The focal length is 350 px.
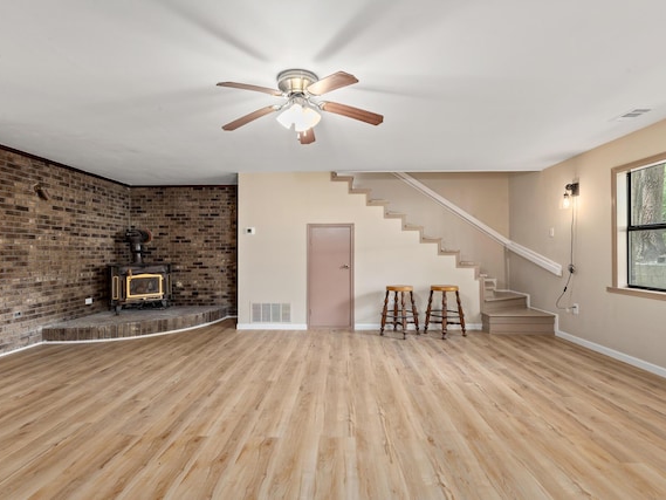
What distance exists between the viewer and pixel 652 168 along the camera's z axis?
12.3ft

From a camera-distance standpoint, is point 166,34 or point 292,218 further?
point 292,218

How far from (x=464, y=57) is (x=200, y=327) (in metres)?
5.20

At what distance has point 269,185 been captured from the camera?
5.73 meters

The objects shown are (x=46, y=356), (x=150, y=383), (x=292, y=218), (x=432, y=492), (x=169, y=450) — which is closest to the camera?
(x=432, y=492)

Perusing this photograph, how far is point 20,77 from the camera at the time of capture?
2.50m

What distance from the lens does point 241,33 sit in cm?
203

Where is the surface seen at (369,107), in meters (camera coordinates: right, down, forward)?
(0.32, -1.24, 3.10)

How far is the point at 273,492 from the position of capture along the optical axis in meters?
1.82

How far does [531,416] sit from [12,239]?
5801 mm

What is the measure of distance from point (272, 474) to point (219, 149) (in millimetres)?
3612

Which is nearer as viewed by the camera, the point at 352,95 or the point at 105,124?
the point at 352,95

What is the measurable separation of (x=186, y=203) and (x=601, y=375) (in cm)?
657

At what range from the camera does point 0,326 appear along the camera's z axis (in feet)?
13.6

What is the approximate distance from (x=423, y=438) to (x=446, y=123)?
2.80m

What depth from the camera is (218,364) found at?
3.90m

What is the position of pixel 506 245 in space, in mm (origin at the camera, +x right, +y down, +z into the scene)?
(3023, -82, 6235)

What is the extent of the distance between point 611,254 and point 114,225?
24.3 feet

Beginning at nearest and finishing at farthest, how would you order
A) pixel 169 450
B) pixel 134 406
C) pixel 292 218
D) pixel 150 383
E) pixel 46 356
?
pixel 169 450
pixel 134 406
pixel 150 383
pixel 46 356
pixel 292 218

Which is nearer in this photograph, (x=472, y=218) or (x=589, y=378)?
(x=589, y=378)

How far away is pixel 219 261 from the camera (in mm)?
6620

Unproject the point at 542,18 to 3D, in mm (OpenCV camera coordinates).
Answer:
(1126, -1247, 1923)

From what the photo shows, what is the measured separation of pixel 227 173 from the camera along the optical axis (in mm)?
5742
